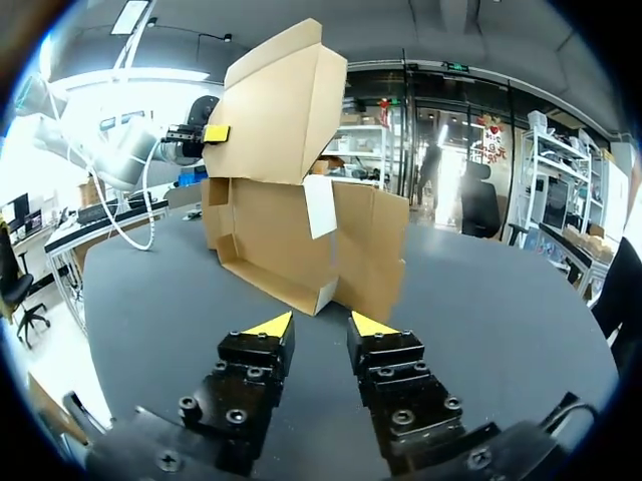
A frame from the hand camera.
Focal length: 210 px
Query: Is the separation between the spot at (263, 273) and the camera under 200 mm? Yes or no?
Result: No.
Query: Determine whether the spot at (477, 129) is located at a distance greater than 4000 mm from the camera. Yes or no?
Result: No.
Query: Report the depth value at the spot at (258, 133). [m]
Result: 0.189 m.
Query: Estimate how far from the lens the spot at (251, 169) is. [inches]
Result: 7.9 in.
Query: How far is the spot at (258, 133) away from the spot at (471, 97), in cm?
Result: 341.0 cm.
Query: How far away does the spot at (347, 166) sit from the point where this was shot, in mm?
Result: 2735 mm.
